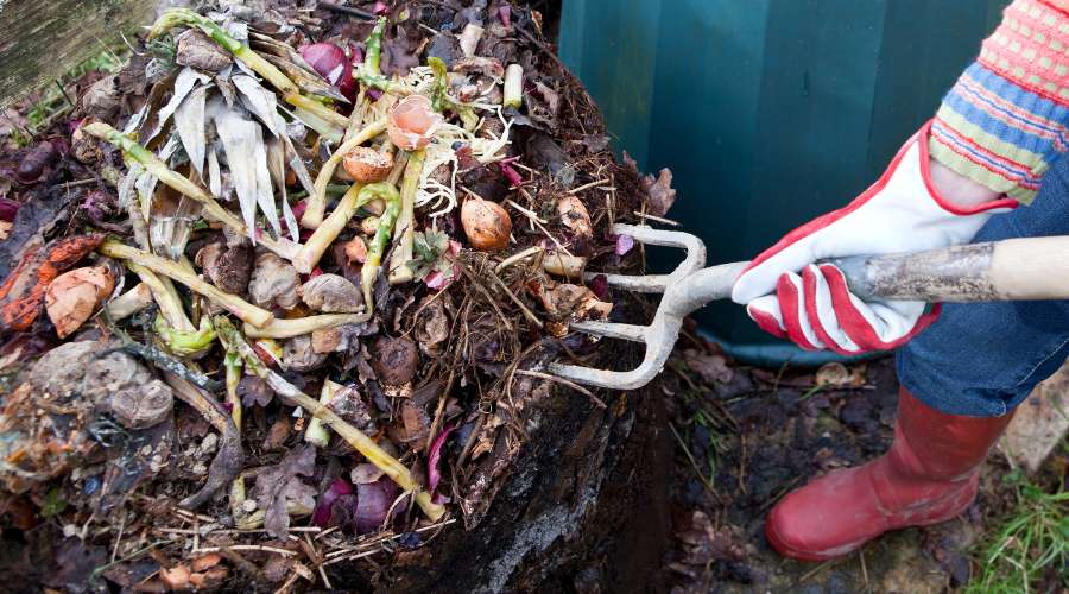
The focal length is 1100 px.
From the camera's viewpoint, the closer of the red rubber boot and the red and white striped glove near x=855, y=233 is the red and white striped glove.
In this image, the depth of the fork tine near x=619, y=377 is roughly 99 cm.
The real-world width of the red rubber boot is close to 9 cm.
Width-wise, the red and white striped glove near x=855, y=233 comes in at 12 cm.
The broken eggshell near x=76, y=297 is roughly 4 cm across.
